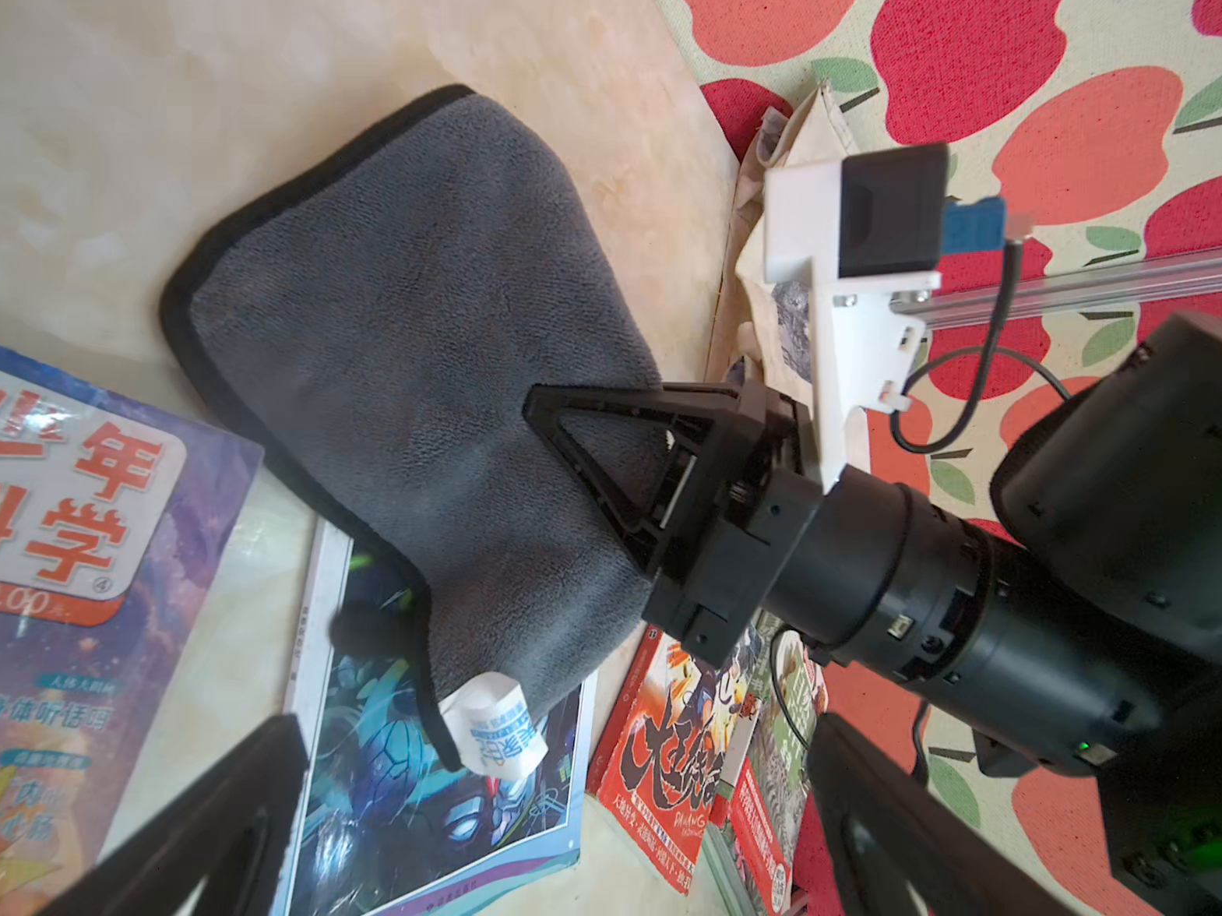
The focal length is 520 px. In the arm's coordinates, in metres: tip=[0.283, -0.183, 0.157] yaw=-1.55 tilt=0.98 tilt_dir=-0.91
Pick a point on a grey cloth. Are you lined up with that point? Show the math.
Grey cloth: pixel (371, 314)
Where the gripper would land, going straight down: (249, 606)
Offset right in the image ~ 0.029 m
Offset up in the image ~ 0.100 m
Image right, in the arm's axes = (cos(yaw), sin(yaw)) = (cos(-1.55), sin(-1.55)) = (0.021, -1.000)
Image up, in the arm's axes = (-sin(yaw), cos(yaw)) = (1.000, 0.021)
Move = offset right * image right + offset up * image up = 0.029 * (0.021, -1.000) + 0.100 * (1.000, 0.021) = (0.101, -0.027) m
New position = tip + move = (0.283, -0.183) + (0.101, -0.027) = (0.384, -0.210) m
Distance to move = sqrt(0.101**2 + (-0.027)**2) = 0.105 m
Lined up (within 0.02 m)? 0.105 >= 0.02, so no
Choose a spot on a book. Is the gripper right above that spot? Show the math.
Book: pixel (28, 509)
Where the gripper would land, going straight down: (249, 606)
Offset right in the image ~ -0.058 m
Offset up in the image ~ 0.037 m
Image right, in the arm's axes = (cos(yaw), sin(yaw)) = (cos(-1.55), sin(-1.55)) = (0.021, -1.000)
Image up, in the arm's axes = (-sin(yaw), cos(yaw)) = (1.000, 0.021)
Move = offset right * image right + offset up * image up = -0.058 * (0.021, -1.000) + 0.037 * (1.000, 0.021) = (0.036, 0.059) m
New position = tip + move = (0.283, -0.183) + (0.036, 0.059) = (0.319, -0.124) m
Distance to move = sqrt(0.036**2 + 0.059**2) = 0.069 m
Lined up (within 0.02 m)? 0.069 >= 0.02, so no
